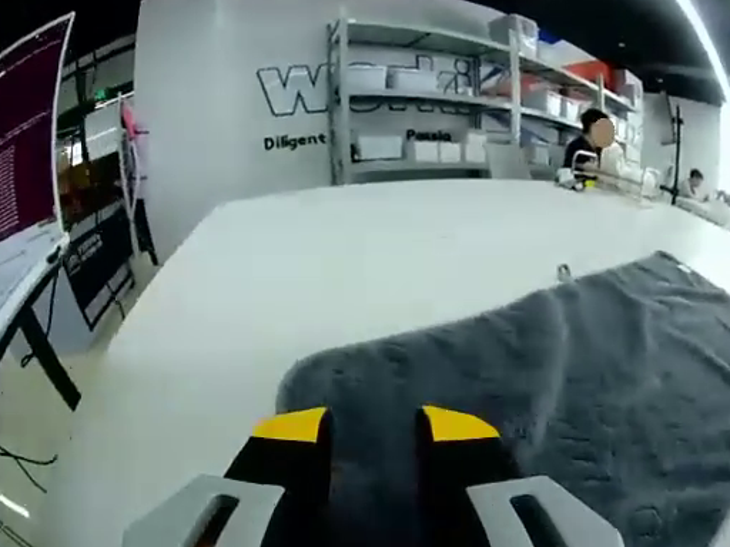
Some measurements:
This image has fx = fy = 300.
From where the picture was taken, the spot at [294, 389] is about 20 centimetres away.
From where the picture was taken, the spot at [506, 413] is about 17 centimetres away.
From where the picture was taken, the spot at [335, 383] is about 21 centimetres away.
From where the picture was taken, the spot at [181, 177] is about 214 centimetres away.
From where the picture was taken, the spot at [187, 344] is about 26 centimetres away.
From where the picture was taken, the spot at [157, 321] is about 30 centimetres away.
